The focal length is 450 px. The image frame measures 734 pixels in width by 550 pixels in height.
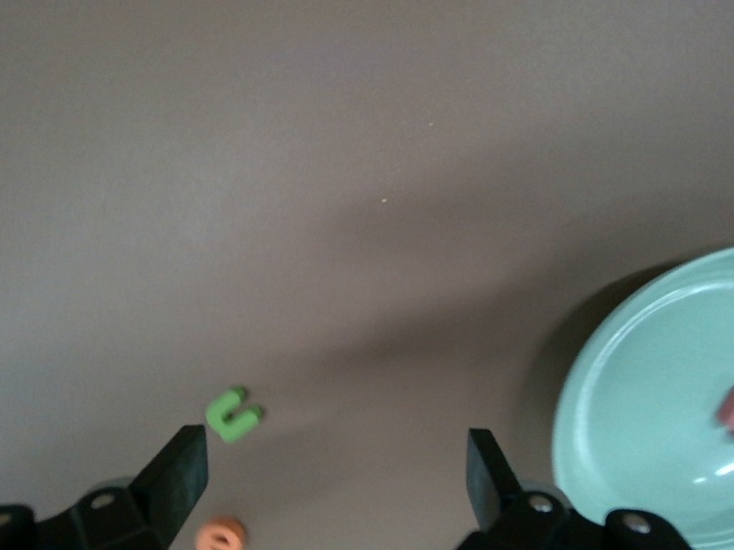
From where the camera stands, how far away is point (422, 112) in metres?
0.221

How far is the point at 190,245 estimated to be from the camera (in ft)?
0.764

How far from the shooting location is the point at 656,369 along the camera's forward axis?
24.0 centimetres

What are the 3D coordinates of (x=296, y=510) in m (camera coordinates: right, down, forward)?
(-0.044, 0.139, 0.262)

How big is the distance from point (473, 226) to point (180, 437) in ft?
0.544

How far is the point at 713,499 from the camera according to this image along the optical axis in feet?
0.845

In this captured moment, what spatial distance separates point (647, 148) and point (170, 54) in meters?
0.244

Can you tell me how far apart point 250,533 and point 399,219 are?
0.207 m

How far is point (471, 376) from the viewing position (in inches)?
9.71

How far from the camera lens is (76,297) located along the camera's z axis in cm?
23.7

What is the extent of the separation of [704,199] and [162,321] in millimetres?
295

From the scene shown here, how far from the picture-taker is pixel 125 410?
0.819 ft

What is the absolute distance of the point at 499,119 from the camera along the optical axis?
0.222 metres

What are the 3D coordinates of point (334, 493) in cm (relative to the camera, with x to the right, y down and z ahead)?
(-2.1, 12.8, 26.0)

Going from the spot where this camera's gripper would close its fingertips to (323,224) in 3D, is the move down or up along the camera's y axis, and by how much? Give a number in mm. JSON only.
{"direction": "up", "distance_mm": 87}

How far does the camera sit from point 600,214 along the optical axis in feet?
0.758

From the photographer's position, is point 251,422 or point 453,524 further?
point 453,524

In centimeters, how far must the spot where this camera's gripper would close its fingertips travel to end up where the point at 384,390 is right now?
8.7

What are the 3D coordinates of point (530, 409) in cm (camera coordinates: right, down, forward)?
(9.1, 7.5, 25.0)

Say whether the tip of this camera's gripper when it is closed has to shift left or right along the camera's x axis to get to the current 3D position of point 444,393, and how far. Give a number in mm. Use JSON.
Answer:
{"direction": "right", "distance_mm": 53}

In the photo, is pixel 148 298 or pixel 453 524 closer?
pixel 148 298

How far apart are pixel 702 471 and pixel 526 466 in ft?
0.329

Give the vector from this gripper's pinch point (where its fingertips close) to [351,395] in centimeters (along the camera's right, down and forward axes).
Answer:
(0.1, 0.7, 8.5)

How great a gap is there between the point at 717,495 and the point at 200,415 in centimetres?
30.3

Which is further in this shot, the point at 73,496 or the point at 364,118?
the point at 73,496
